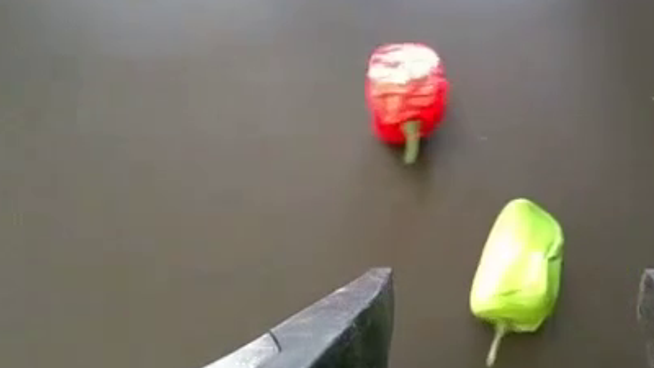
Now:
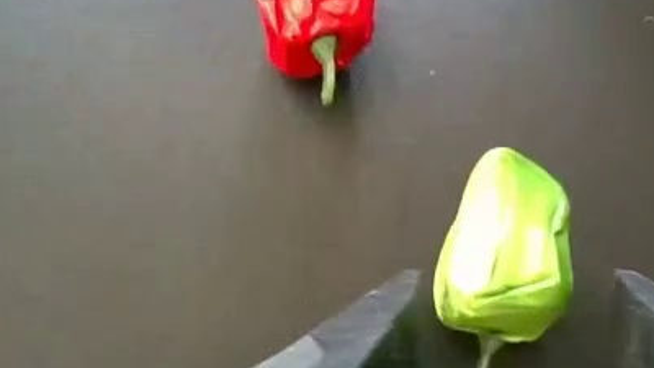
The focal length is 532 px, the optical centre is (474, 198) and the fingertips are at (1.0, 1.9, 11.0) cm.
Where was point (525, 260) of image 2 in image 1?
[526, 275]
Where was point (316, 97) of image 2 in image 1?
[403, 160]
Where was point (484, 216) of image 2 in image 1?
[502, 245]
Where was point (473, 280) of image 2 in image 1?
[487, 288]
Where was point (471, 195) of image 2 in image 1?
[496, 231]
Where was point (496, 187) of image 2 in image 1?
[513, 226]
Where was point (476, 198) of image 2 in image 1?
[499, 233]
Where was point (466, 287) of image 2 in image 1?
[483, 291]
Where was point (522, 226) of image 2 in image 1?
[527, 253]
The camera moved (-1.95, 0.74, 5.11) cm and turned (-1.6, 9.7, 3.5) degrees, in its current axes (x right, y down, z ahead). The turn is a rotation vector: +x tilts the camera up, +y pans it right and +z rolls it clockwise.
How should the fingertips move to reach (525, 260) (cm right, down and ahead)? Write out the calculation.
Same point in image 1: (526, 275)
Lens distortion: small
Corrected for the turn = (526, 275) rotated by (1.6, -9.7, -3.5) degrees = (440, 259)
Shift in x = 440 - 525 = -85 px
Pixels from centre = 440 - 474 = -34 px
Depth = (focal length * move right - pixels from centre * move ahead) / shift = (532 * (-1.95) - (-34) * 5.11) / (-85) = (-1037.4 - (-173.74)) / (-85) = -863.66 / (-85) = 10.2 cm
Right of the camera = (x - centre x) * depth / focal length = (525 - 474) * 10.2 / 532 = 1.0 cm
Down from the camera = (y - centre y) * depth / focal length = (260 - 198) * 10.2 / 532 = 1.2 cm
Offset = (right, down, depth) - fingertips = (1.0, 1.2, 10.2) - (1.0, 1.9, 11.0) = (0.0, -0.7, -0.8) cm
If I closed now, would that point be between the fingertips? yes
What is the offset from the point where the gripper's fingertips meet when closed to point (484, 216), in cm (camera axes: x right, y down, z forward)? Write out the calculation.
Same point in image 1: (502, 245)
Lens distortion: small
Corrected for the turn = (502, 245) rotated by (1.6, -9.7, -3.5) degrees = (414, 231)
Shift in x = 414 - 484 = -70 px
Pixels from centre = 414 - 474 = -60 px
Depth = (focal length * move right - pixels from centre * move ahead) / shift = (532 * (-1.95) - (-60) * 5.11) / (-70) = (-1037.4 - (-306.6)) / (-70) = -730.8 / (-70) = 10.4 cm
Right of the camera = (x - centre x) * depth / focal length = (484 - 474) * 10.4 / 532 = 0.2 cm
Down from the camera = (y - centre y) * depth / focal length = (216 - 198) * 10.4 / 532 = 0.4 cm
Offset = (right, down, depth) - fingertips = (0.2, 0.4, 10.4) - (1.0, 1.9, 11.0) = (-0.8, -1.5, -0.6) cm
If I closed now, would that point be between the fingertips? maybe
